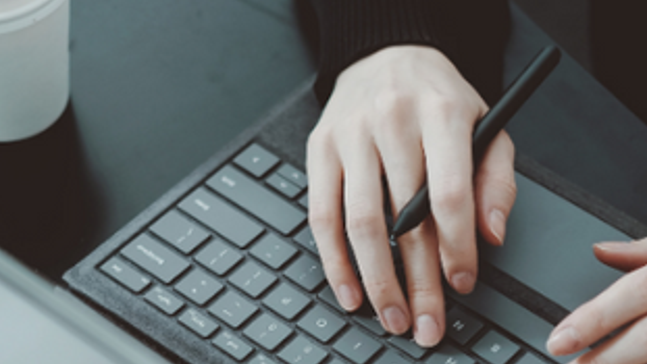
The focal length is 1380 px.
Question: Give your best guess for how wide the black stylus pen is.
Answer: 1.0 cm

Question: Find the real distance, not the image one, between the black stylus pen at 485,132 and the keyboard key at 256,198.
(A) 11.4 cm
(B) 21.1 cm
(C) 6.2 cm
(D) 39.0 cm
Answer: (A) 11.4 cm

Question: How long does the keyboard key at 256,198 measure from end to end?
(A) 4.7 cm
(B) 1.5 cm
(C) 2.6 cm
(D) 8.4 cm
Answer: (A) 4.7 cm

